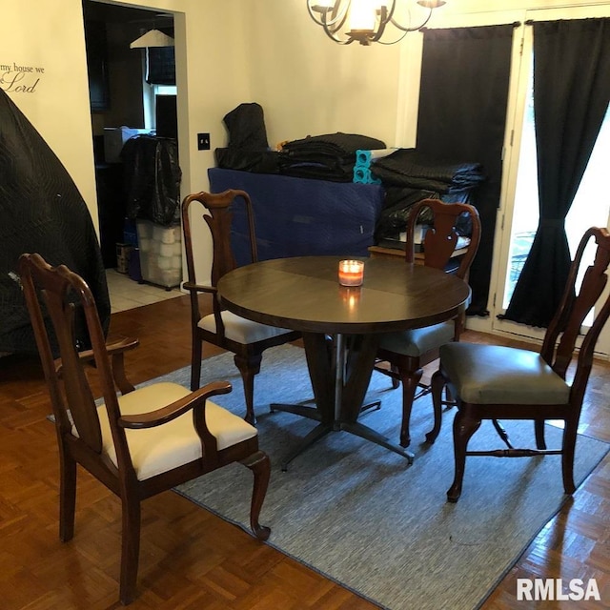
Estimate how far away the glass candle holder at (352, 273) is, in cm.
240.5
